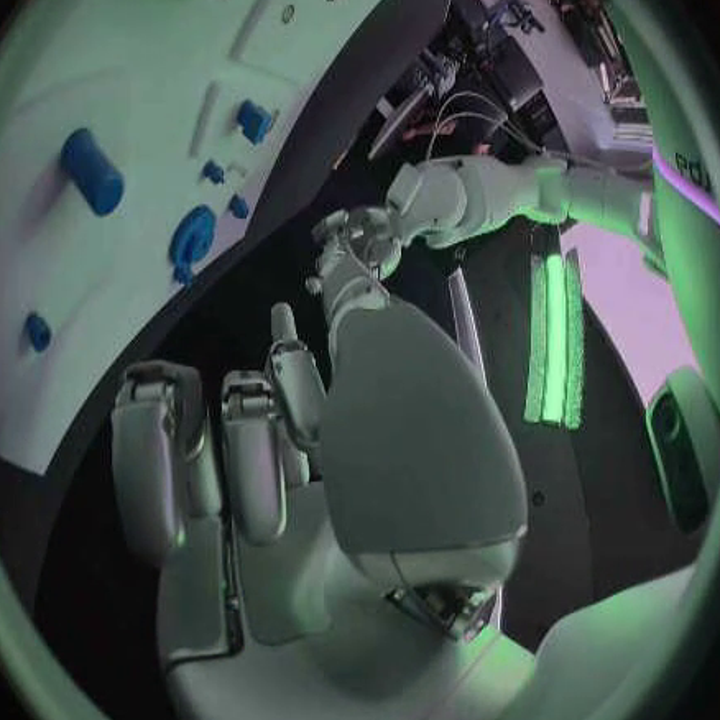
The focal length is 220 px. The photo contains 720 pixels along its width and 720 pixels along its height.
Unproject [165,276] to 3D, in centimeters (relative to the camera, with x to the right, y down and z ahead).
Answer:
(-21.8, -7.4, 18.3)

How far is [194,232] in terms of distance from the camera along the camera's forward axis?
0.573 feet

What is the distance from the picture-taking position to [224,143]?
0.14 m

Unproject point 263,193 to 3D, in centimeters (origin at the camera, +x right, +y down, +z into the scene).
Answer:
(-15.8, -22.5, 31.0)

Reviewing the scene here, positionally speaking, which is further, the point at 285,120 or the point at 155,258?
the point at 285,120

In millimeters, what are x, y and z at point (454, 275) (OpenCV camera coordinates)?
(1156, -811, 2506)

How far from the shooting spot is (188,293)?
286 millimetres

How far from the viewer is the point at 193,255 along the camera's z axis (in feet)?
0.63

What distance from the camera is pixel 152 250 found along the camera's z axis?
0.446 ft

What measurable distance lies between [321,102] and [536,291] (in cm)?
57.7

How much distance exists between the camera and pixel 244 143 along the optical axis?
6.45 inches

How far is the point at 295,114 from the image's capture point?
20.4cm

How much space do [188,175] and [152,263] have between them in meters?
0.08

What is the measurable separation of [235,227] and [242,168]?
11.8cm

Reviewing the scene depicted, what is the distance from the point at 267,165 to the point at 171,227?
0.537 feet

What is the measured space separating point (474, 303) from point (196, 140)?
8.208 feet

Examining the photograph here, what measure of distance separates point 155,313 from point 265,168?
8.57 inches

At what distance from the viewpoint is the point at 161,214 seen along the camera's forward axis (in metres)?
0.12

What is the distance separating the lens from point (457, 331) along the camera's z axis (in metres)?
2.07
